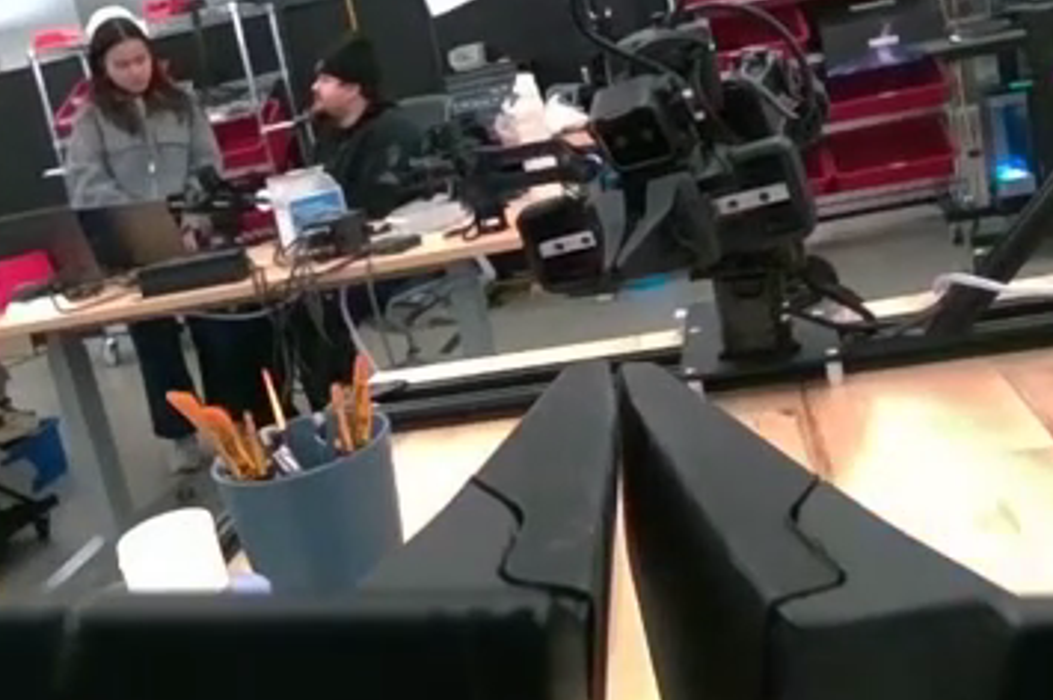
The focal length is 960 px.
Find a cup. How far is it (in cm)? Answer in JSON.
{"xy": [315, 517], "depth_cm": 42.8}
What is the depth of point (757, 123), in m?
0.677
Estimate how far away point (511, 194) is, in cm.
231.0
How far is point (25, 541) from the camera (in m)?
2.945
